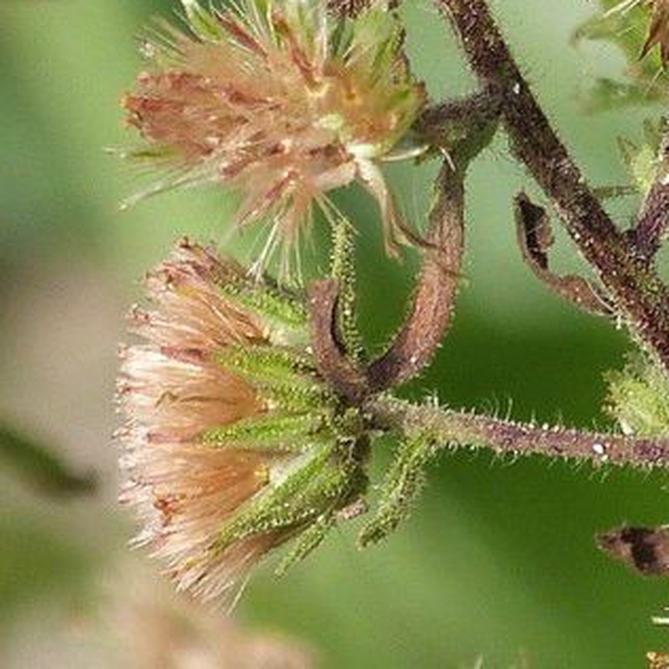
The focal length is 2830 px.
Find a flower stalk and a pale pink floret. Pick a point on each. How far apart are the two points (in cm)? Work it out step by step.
Flower stalk: at (555, 439), depth ≈ 7.9 cm
Pale pink floret: at (178, 422), depth ≈ 8.0 cm
Difference across the image ≈ 1.1 cm
Depth difference = 8.0 - 7.9 = 0.1 cm
Straight-line distance = √(difference across the image² + depth difference²) = √(1.1² + 0.1²) = 1.1 cm
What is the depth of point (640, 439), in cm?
8.0
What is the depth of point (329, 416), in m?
0.080
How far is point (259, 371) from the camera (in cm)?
8.0
